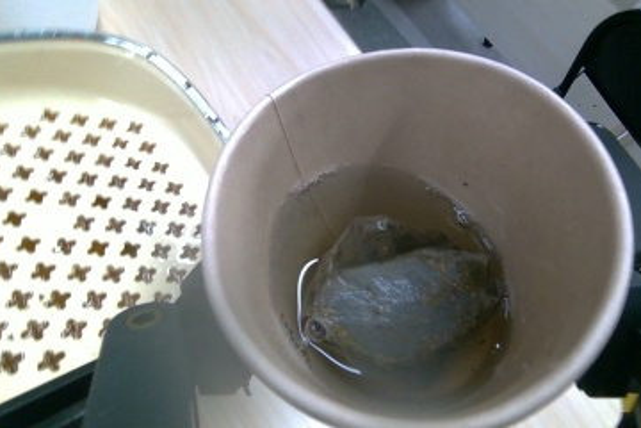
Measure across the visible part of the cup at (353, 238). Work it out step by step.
True size ≈ 7.3 cm
Opposite edges: (203, 238), (631, 238)
Apparent size = 631 - 203 = 428 px
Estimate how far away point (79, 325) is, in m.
0.138
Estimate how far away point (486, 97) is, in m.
0.088
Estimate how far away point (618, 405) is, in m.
0.324
